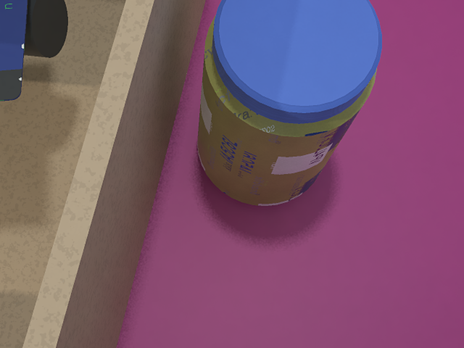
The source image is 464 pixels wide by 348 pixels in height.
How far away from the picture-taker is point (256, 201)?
0.376 metres

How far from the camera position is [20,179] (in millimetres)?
382

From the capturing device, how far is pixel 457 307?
1.252 ft

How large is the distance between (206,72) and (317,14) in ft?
0.163

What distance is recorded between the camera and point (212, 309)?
0.372 metres

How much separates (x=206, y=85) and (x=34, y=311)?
132mm

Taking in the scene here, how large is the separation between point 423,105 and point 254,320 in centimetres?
15.9

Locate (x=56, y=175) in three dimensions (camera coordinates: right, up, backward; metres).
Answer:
(-0.095, -0.001, -0.384)

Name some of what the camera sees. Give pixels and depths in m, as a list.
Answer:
- jar [282,91]: 0.267 m

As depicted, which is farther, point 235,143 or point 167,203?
point 167,203

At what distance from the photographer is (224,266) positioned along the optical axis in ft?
1.243

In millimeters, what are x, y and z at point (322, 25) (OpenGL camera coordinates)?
(35, 58, -277)

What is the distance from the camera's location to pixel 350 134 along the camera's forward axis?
0.407m

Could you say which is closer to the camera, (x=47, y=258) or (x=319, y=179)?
(x=47, y=258)

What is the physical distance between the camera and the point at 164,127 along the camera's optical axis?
35.6 centimetres

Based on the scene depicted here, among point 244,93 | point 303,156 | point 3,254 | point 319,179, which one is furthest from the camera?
point 319,179

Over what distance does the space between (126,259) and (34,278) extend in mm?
73

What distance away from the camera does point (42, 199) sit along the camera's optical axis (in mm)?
380
